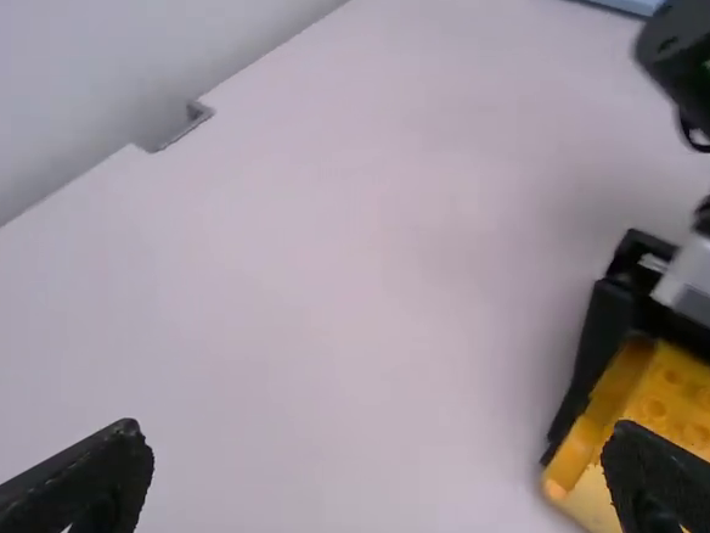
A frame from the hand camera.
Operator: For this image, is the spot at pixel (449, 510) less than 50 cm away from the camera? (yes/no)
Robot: Yes.
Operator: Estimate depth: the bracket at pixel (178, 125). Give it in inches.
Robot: 16.2 in.
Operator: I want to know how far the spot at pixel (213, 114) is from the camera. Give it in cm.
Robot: 40.4 cm.
